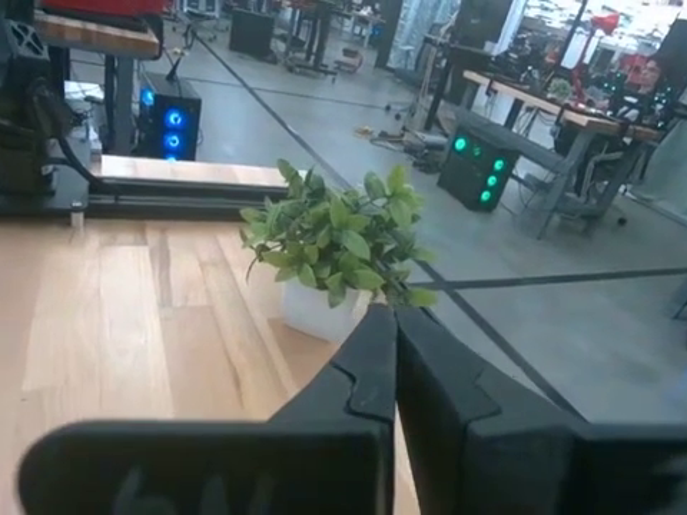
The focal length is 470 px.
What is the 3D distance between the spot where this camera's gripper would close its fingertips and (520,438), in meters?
0.064

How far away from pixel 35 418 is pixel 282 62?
6.061 metres

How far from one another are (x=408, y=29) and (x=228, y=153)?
10.138 feet

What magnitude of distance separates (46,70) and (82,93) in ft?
9.236

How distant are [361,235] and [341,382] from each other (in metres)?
0.291

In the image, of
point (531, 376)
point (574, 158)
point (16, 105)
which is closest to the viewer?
point (16, 105)

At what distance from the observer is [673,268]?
131.11 inches

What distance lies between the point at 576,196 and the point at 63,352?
3615 millimetres

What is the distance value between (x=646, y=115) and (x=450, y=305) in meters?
2.128

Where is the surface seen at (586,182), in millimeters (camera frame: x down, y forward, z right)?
(-537, 3301, 1729)

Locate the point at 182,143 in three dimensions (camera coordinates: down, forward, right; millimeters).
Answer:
(-600, 2425, -847)

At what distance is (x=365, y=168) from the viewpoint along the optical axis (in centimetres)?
358.8

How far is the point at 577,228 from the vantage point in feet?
11.688

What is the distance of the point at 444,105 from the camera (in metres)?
4.392

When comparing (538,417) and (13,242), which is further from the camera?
(13,242)

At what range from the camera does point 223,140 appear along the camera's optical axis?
11.092 feet

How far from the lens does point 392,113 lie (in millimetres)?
5184

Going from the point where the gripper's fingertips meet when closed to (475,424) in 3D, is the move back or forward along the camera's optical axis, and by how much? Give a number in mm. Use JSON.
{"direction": "back", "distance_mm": 51}

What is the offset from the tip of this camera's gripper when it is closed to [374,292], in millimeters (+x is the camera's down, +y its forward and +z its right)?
(10, 255, 15)

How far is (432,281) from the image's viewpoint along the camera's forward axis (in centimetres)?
232.8

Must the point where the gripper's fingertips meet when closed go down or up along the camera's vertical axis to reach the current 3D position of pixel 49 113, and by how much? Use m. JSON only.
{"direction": "up", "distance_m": 0.157}

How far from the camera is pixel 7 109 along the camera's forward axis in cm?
41.6

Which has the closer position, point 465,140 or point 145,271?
point 145,271

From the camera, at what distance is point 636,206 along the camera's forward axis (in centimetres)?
447.5

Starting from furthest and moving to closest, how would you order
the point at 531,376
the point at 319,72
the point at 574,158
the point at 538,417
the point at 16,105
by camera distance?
the point at 319,72, the point at 574,158, the point at 531,376, the point at 16,105, the point at 538,417

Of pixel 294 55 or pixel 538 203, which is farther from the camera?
pixel 294 55

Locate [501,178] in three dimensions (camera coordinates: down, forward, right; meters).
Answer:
(-0.567, 3.304, 1.126)
